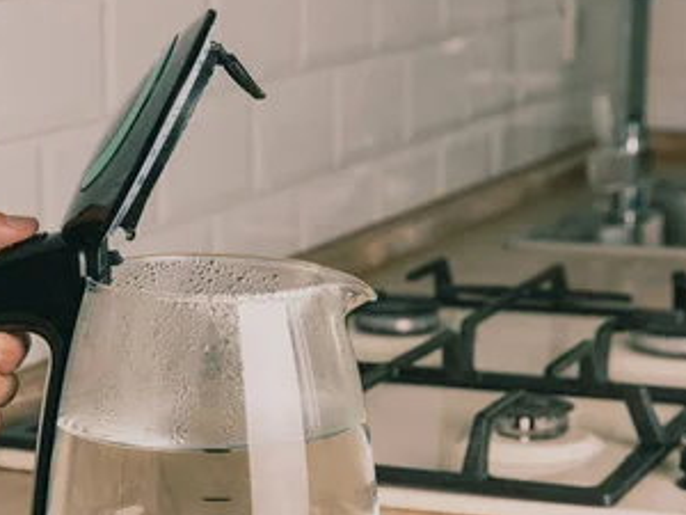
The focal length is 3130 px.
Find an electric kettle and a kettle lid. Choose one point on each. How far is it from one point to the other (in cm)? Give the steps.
Electric kettle: pixel (165, 500), depth ≈ 139.3 cm
Kettle lid: pixel (147, 136), depth ≈ 135.8 cm
Gap in the image plane ≈ 15.9 cm
Depth gap = 139.3 - 135.8 = 3.5 cm
Distance = √(gap in the image plane² + depth gap²) = √(15.9² + 3.5²) = 16.3 cm
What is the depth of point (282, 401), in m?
1.40
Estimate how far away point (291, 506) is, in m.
1.40
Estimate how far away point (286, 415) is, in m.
1.40
